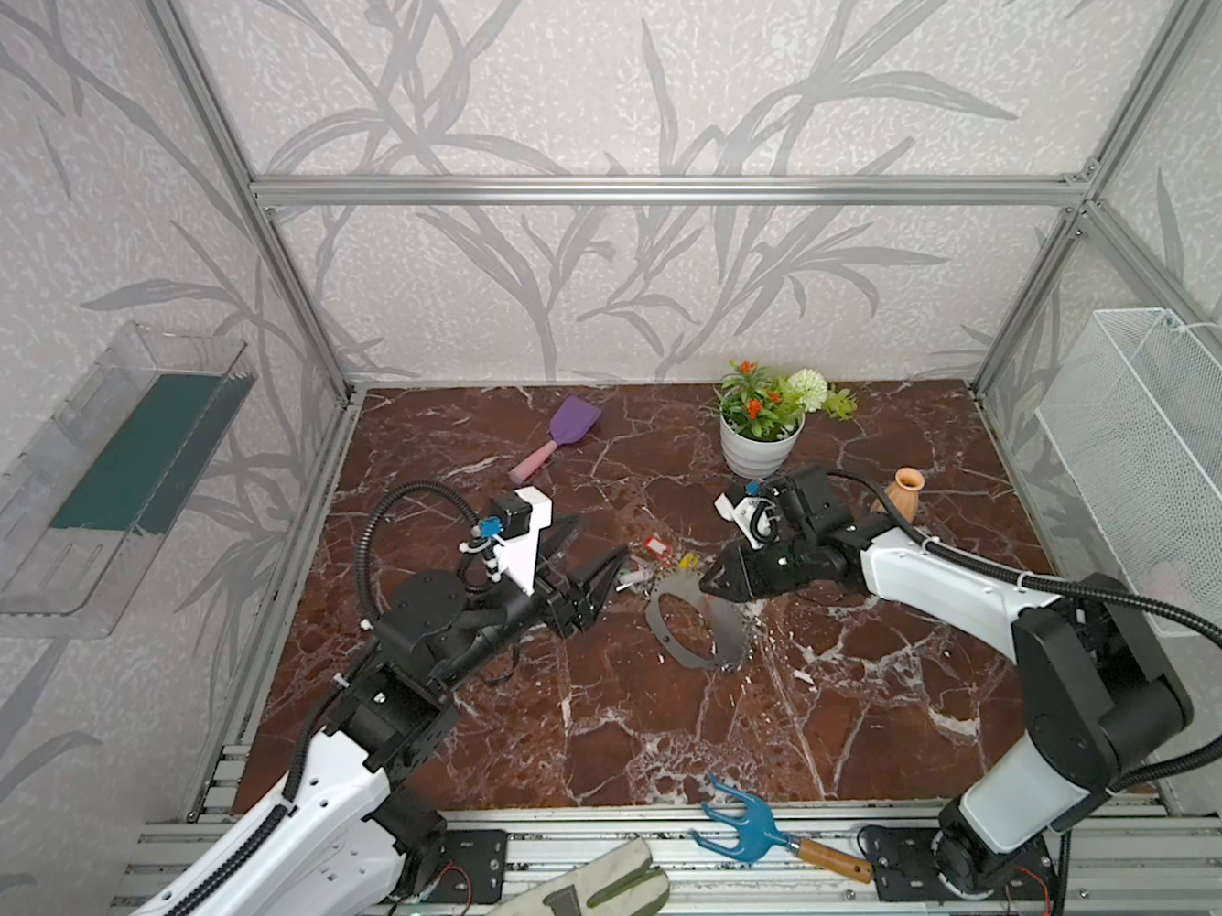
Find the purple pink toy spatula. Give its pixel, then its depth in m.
(575, 418), 1.175 m
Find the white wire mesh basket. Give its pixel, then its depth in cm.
(1204, 537), 77.7 cm
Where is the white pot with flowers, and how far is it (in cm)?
(761, 418), 99.5 cm
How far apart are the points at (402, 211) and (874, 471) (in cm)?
84.8
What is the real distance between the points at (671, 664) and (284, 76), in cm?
91.0
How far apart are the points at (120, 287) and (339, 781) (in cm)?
60.3
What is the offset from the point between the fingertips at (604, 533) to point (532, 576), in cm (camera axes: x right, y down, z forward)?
-6.1, 2.7, -8.3
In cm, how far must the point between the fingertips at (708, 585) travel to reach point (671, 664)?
12.1
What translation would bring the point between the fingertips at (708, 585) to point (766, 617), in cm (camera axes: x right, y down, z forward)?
8.9, 5.8, 6.2
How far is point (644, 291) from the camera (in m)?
1.13
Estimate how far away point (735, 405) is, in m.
1.00
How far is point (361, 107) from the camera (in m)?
0.89
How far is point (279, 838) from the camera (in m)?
0.47
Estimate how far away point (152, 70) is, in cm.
79.3
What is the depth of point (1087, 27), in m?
0.82
